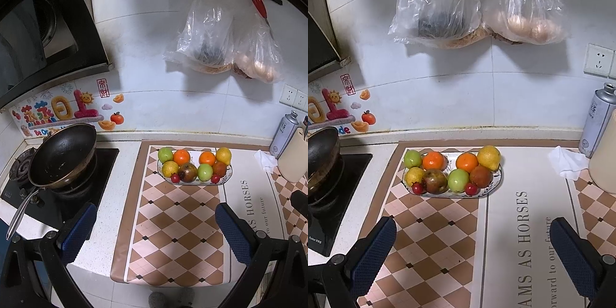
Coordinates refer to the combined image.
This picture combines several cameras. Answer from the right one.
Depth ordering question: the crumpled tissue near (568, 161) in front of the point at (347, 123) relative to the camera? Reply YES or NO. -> YES
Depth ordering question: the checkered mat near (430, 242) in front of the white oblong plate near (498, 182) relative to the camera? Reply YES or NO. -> YES
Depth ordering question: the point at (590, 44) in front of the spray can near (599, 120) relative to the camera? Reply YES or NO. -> YES
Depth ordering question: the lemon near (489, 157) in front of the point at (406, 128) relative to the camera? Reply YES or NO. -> YES
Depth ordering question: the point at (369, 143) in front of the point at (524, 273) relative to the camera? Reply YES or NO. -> NO
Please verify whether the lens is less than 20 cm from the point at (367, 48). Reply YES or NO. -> NO
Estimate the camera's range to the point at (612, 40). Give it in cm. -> 32.6 cm
